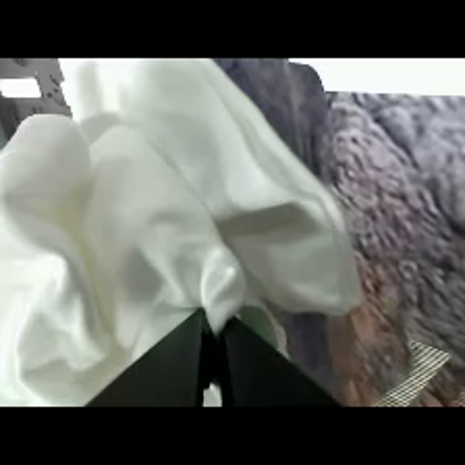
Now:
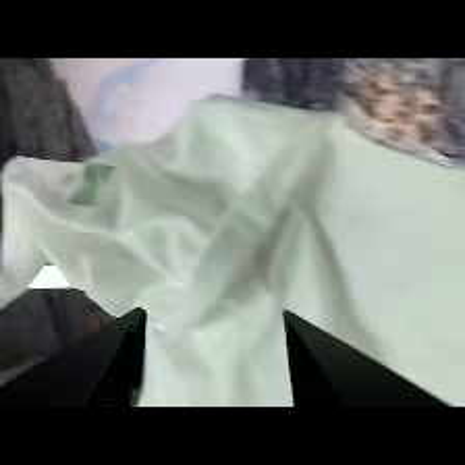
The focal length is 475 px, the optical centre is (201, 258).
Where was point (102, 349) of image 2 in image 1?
on the gripper
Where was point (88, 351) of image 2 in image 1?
on the gripper
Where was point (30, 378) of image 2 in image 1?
on the gripper
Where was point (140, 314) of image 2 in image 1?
on the gripper
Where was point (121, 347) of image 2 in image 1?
on the gripper
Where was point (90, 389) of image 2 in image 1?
on the gripper
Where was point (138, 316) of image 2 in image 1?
on the gripper
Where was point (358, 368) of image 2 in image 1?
on the gripper
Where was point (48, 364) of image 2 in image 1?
on the gripper
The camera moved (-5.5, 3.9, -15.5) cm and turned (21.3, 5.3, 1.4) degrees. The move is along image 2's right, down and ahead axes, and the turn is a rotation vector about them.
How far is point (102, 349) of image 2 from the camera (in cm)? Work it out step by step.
Same point in image 1: it moves with the camera, so can't triangulate
Estimated depth ≈ 12.8 cm
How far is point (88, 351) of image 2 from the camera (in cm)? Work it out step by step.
Same point in image 1: it moves with the camera, so can't triangulate
Estimated depth ≈ 12.6 cm
